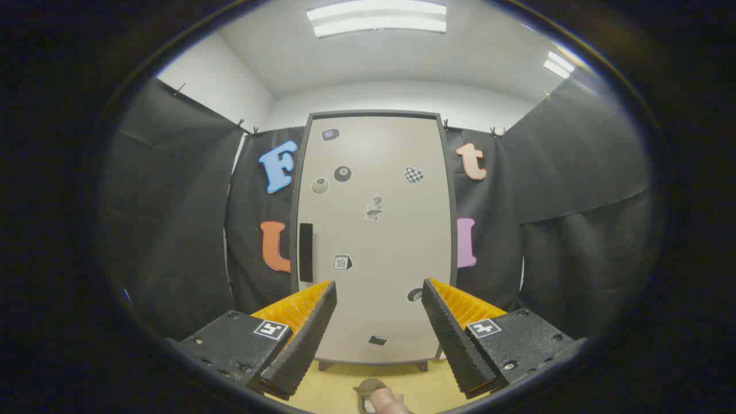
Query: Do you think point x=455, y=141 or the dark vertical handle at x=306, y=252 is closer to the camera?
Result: The dark vertical handle at x=306, y=252
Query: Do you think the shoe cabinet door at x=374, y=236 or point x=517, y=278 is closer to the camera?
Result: The shoe cabinet door at x=374, y=236
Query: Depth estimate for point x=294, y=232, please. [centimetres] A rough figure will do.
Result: 40 cm
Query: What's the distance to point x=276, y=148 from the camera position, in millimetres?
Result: 1106 mm
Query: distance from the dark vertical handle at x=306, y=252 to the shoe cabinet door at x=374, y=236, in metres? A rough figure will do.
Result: 0.16 m
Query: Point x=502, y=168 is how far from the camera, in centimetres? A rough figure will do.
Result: 91 cm
